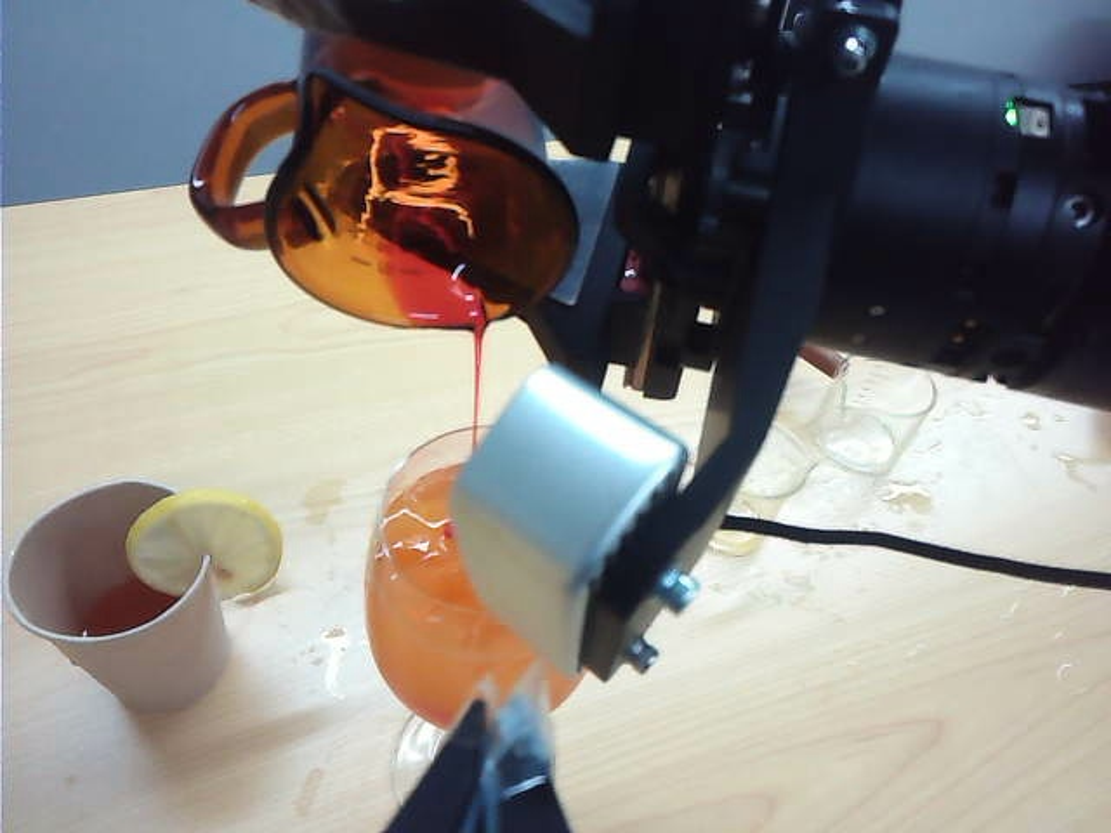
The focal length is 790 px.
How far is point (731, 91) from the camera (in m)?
0.125
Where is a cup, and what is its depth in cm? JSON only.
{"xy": [151, 646], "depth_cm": 30.9}
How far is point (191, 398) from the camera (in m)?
0.491
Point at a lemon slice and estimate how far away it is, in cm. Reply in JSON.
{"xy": [191, 524], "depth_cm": 31.5}
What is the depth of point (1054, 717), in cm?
41.2
